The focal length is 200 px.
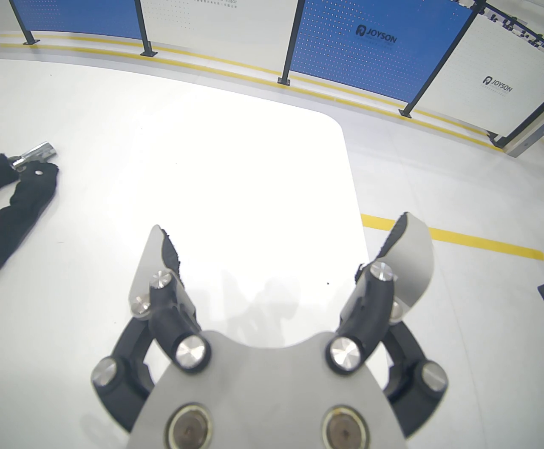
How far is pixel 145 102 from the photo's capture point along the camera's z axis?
0.339 metres

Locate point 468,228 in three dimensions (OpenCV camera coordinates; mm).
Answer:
(1358, 81, 1327)

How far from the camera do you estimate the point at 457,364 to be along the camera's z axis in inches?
33.44

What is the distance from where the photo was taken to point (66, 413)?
12.7cm

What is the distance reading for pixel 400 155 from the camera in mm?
1674

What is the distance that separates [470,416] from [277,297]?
1.267 meters

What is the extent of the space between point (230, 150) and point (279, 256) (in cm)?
17.8

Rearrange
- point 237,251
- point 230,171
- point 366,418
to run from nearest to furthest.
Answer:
point 366,418 < point 237,251 < point 230,171

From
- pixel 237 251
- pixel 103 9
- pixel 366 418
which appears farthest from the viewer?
pixel 103 9

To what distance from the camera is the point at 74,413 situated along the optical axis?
12.8cm

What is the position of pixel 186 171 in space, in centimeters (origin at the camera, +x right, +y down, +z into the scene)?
(-11.2, -6.0, 26.9)

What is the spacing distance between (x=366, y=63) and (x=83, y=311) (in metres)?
2.482

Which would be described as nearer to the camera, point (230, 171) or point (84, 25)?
point (230, 171)

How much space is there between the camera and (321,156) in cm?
33.0

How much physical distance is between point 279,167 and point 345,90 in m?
2.334

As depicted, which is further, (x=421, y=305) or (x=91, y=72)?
(x=421, y=305)

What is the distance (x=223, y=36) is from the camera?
1.809 meters

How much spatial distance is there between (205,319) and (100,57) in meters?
2.842

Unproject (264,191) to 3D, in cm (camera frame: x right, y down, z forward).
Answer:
(-0.8, -3.4, 27.1)

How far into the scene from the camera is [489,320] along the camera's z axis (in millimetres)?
988

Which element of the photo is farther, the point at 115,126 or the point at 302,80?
the point at 302,80

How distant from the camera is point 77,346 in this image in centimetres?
15.1

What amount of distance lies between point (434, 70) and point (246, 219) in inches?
99.52
